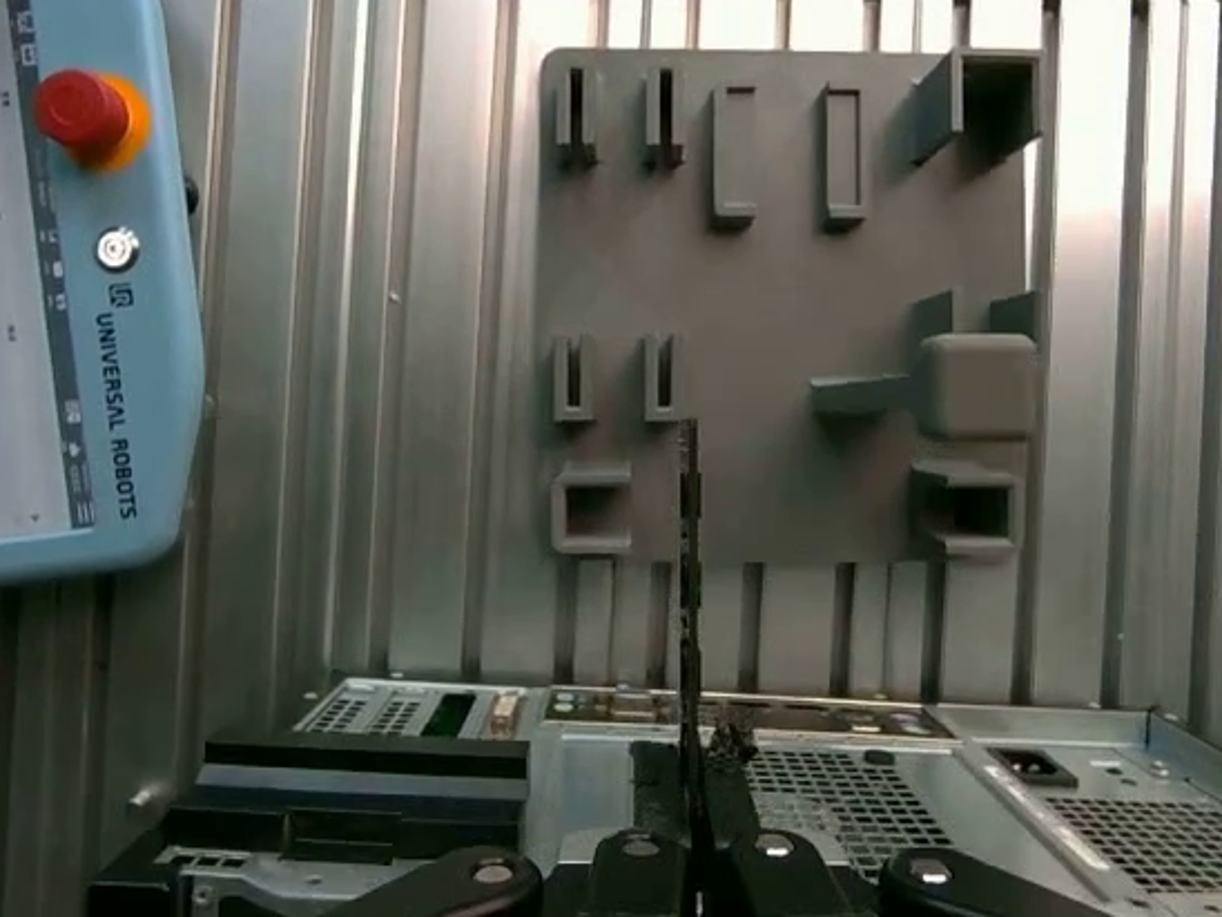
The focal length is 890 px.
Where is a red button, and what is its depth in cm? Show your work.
Pixel: (81, 110)
Edge pixels: (60, 144), (102, 80)
Span in the image = √((102 − 60)² + (144 − 80)²) = 77 px
Real span ≈ 2.7 cm
Distance from the camera = focal length × real span ÷ span in the image = 890 × 2.7 ÷ 77 = 31.2 cm
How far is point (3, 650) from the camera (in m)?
0.37
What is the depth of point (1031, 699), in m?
0.38
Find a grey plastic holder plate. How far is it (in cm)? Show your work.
Pixel: (739, 210)
Edge pixels: (782, 54), (782, 563)
Span in the image = 563 − 54 = 509 px
Real span ≈ 21.6 cm
Distance from the camera = focal length × real span ÷ span in the image = 890 × 21.6 ÷ 509 = 37.8 cm
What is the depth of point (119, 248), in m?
0.33
